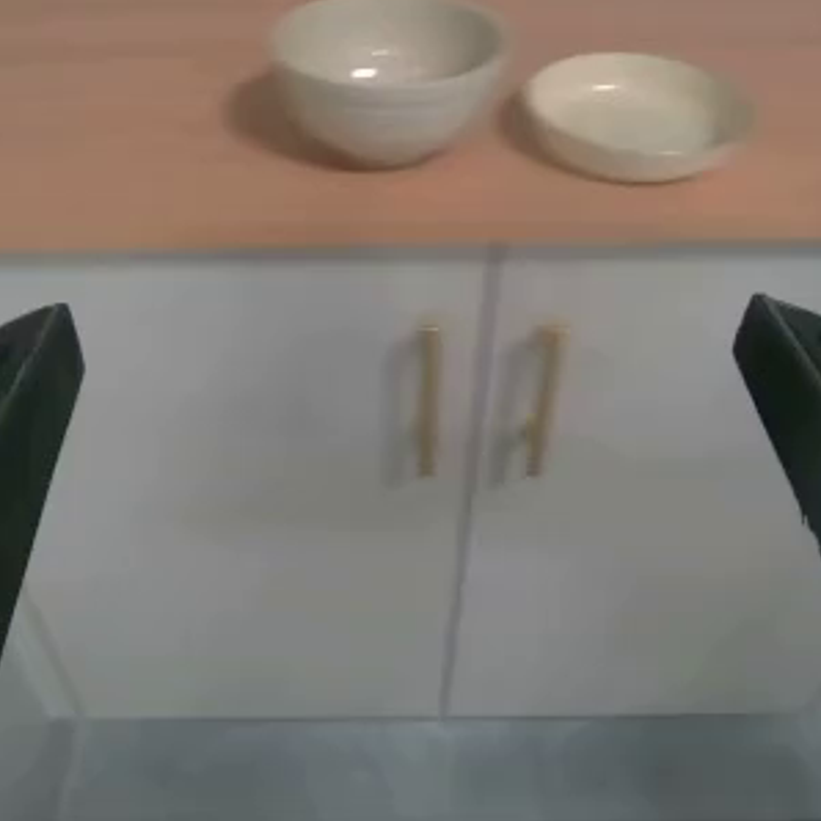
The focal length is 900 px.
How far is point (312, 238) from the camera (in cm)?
49.3
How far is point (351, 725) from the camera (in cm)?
102.0
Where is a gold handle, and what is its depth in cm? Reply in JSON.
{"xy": [549, 334], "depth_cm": 55.8}
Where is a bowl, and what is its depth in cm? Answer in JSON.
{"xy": [389, 56], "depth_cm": 57.3}
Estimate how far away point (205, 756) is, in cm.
100.3
